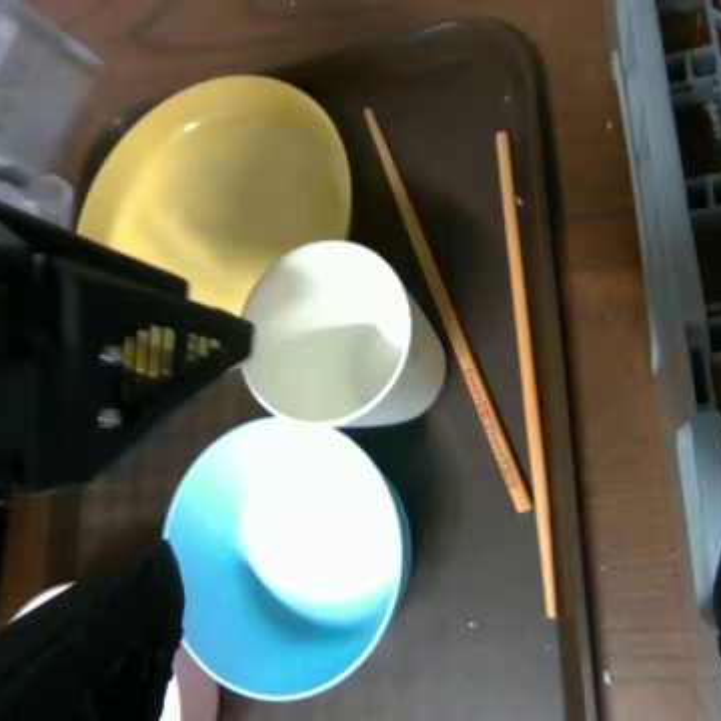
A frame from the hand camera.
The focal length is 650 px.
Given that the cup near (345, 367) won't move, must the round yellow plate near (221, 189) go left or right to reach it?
right
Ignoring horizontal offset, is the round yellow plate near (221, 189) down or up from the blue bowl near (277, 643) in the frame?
up
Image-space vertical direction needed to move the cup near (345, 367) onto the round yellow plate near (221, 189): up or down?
up
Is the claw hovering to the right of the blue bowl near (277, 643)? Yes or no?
yes
